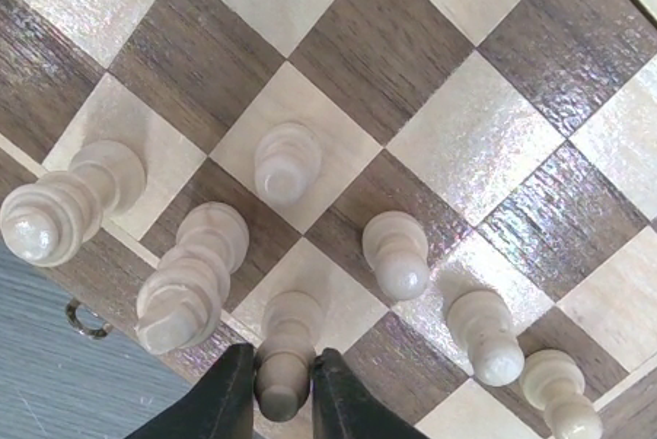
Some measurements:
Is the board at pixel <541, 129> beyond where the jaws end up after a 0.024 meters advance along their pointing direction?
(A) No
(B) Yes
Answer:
B
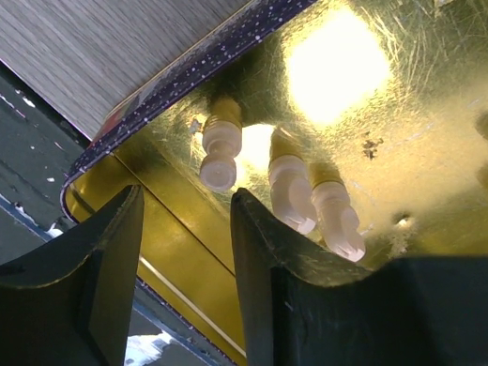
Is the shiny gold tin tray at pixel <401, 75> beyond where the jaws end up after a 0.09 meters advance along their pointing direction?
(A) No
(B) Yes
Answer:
A
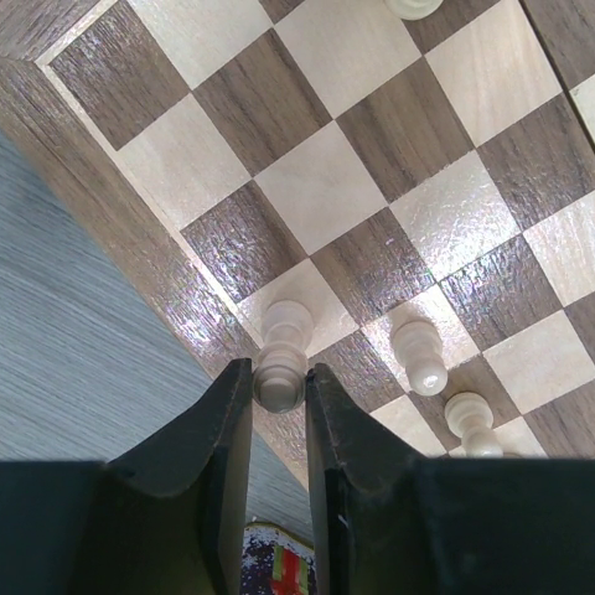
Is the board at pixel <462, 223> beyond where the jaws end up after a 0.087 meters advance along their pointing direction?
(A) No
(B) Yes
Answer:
A
